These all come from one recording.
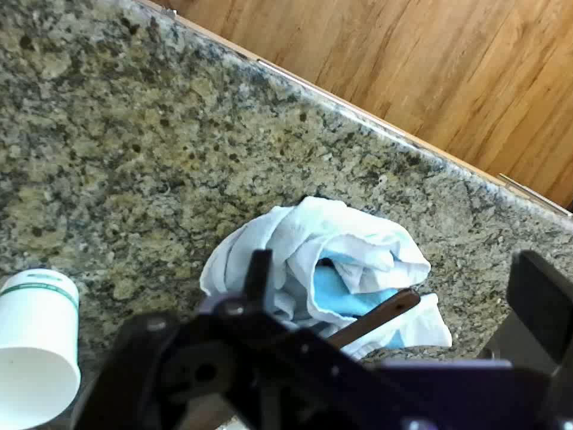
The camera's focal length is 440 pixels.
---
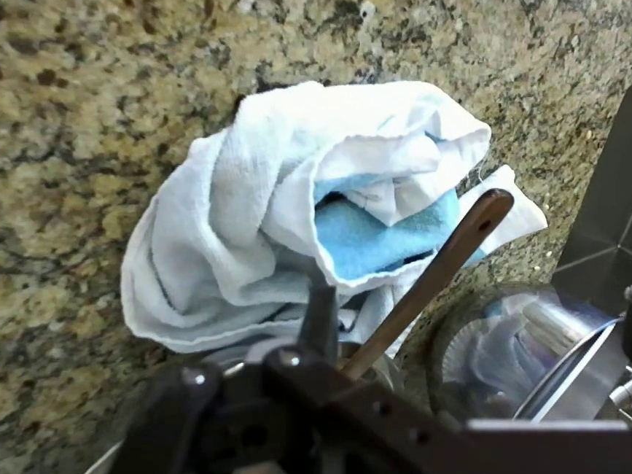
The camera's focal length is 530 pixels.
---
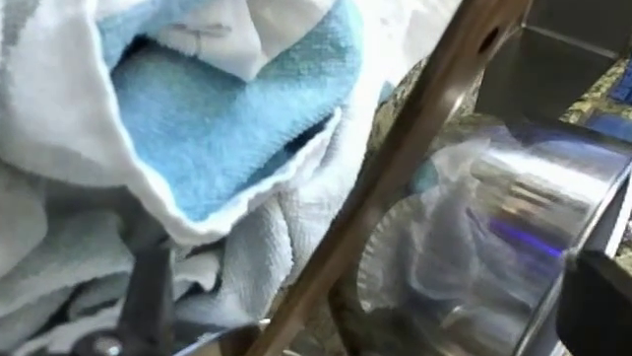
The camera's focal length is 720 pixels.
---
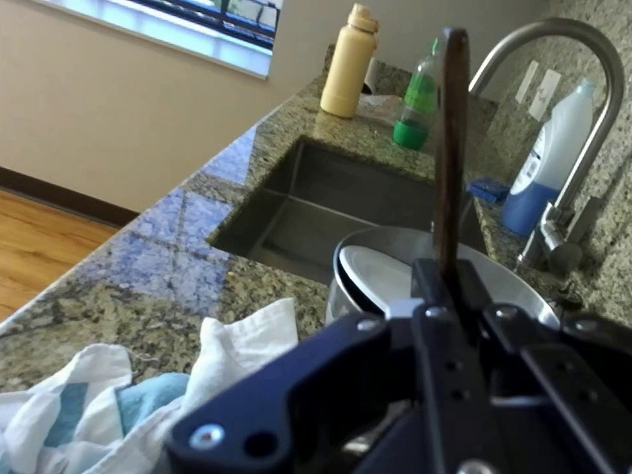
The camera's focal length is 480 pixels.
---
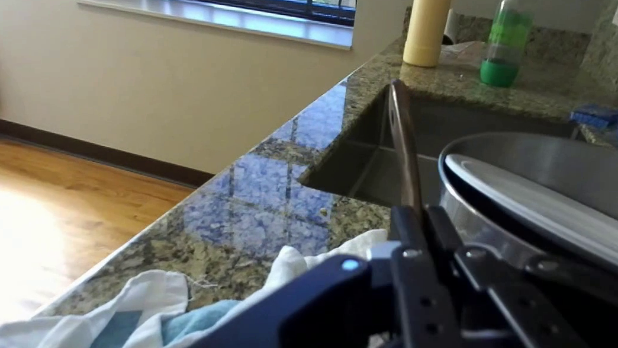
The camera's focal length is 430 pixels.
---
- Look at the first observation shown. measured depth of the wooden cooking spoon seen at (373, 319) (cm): 41.1
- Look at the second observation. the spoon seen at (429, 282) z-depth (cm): 28.8
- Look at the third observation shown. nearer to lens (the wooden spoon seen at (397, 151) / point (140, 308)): point (140, 308)
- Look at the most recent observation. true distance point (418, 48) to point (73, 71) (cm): 189.0
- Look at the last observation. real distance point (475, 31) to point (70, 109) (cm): 207.6
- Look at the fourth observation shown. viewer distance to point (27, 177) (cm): 222.1
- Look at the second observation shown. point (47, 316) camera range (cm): 28.1
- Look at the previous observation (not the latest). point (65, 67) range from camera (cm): 195.0
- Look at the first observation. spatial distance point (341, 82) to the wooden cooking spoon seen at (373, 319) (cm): 112.1
